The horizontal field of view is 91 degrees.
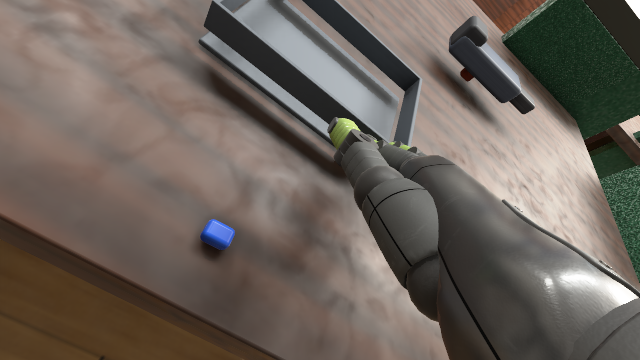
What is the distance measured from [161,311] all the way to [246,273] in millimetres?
47

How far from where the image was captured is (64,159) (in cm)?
15.3

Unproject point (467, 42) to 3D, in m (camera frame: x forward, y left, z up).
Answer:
(0.442, -0.208, 0.194)

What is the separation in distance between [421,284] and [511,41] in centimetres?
91.5

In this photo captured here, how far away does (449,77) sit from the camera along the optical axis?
0.486m

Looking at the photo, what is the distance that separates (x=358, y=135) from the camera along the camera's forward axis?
0.154m

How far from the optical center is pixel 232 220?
18.7 cm

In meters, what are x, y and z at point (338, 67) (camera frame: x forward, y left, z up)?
(0.315, -0.019, 0.113)

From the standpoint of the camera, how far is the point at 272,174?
21.8cm

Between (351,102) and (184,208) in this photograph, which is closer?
(184,208)

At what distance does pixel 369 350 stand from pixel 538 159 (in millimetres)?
518

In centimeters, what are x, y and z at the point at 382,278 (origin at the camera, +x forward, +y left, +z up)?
(23.1, -4.6, -7.3)

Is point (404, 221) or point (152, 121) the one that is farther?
point (152, 121)

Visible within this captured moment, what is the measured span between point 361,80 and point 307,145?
0.401 feet

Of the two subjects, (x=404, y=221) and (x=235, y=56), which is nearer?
(x=404, y=221)

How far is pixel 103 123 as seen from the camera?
17.0 centimetres

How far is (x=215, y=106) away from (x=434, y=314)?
0.187 meters

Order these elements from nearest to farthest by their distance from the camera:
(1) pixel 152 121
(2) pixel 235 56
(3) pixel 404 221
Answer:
(3) pixel 404 221, (1) pixel 152 121, (2) pixel 235 56

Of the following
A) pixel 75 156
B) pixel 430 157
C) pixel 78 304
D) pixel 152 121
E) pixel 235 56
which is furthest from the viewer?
pixel 78 304

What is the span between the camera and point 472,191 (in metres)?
0.104

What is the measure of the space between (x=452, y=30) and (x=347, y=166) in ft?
1.938

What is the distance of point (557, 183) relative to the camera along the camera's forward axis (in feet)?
1.806

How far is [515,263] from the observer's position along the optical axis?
72 millimetres
